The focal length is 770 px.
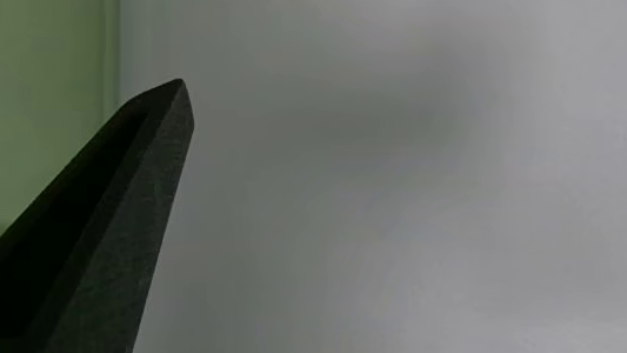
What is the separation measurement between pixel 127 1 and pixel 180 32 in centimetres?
2.2

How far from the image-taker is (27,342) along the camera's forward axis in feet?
0.243

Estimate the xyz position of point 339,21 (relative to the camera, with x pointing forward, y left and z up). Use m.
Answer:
(0.269, -0.010, 0.055)

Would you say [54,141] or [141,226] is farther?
[54,141]

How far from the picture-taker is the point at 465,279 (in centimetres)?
26.2

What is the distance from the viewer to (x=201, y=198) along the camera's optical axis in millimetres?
274

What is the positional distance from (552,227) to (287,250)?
92 mm

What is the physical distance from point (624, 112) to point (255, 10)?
135 mm

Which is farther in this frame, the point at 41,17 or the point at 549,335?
the point at 41,17

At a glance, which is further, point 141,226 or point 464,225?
point 464,225

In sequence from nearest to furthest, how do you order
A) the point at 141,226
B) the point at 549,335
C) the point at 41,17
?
1. the point at 141,226
2. the point at 549,335
3. the point at 41,17

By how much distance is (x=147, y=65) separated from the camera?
0.276 m

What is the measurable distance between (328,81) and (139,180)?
176mm

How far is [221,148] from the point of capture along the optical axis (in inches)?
10.75

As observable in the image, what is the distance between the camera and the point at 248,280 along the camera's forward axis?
10.69 inches

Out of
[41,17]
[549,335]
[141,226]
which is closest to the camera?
[141,226]

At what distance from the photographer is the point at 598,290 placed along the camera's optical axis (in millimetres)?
256

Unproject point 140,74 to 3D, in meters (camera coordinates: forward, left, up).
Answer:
(0.277, 0.060, 0.036)

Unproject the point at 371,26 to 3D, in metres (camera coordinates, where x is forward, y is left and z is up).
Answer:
(0.267, -0.021, 0.053)

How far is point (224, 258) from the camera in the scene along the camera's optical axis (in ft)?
0.894

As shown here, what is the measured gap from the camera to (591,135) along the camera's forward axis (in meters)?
0.257

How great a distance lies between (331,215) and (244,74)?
0.058 metres
